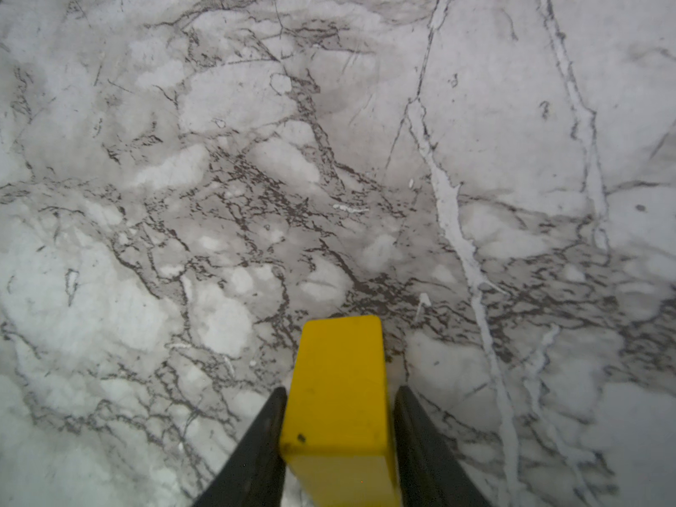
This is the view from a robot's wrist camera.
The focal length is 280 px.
- What's the distance to the marble near (x=124, y=175) from the camera position? Report lengths in metres. Just the number.
= 0.139
- i need the depth for pixel (x=554, y=239)
Report lengths in metres. Just the number.
= 0.095
- Guess how far the yellow wedge near (x=339, y=359) is from the lens. Report lengths in metres. Just the number.
= 0.095
- Measure the straight-line distance from the yellow wedge near (x=339, y=359) to pixel (x=554, y=239). Report lengths in metres. Just the number.
= 0.082
- Pixel (x=386, y=253) and pixel (x=131, y=302): which of them is farther from the lens?
= pixel (x=131, y=302)
- So which is further, pixel (x=268, y=404) or pixel (x=213, y=368)?
= pixel (x=213, y=368)
